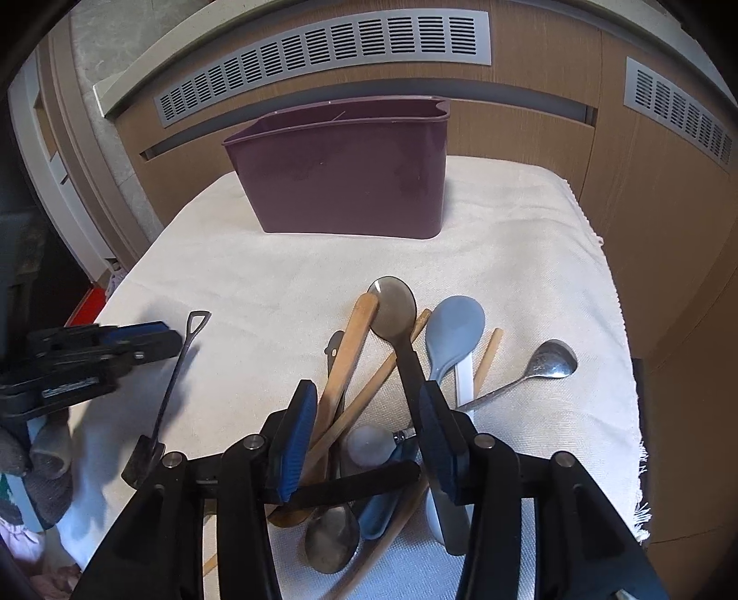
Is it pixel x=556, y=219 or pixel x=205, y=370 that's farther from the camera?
Pixel x=556, y=219
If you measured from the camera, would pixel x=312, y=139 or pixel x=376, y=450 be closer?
Pixel x=376, y=450
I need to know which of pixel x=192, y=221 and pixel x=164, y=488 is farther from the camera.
Pixel x=192, y=221
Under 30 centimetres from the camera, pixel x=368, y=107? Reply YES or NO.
YES
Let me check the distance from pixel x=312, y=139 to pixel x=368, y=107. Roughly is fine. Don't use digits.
Eight centimetres
